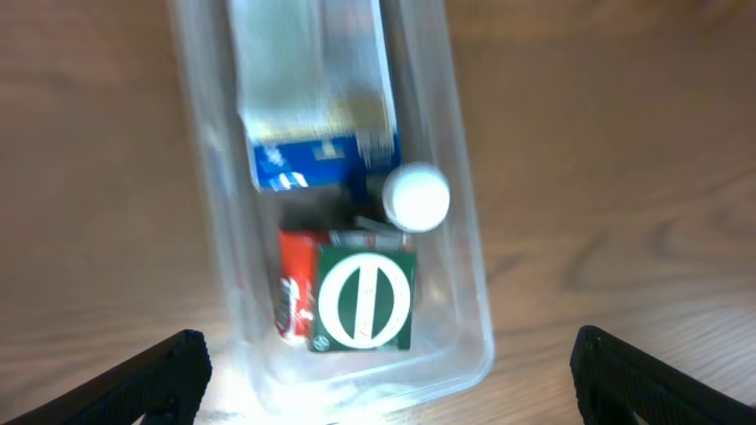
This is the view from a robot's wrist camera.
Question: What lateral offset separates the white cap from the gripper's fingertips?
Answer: right: 1.8 centimeters

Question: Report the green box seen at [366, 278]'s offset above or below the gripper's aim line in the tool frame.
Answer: down: 6.3 centimeters

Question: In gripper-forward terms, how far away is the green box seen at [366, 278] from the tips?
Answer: 11.7 centimeters

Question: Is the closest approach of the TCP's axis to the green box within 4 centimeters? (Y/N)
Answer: N

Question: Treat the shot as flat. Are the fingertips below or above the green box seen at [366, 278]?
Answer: below

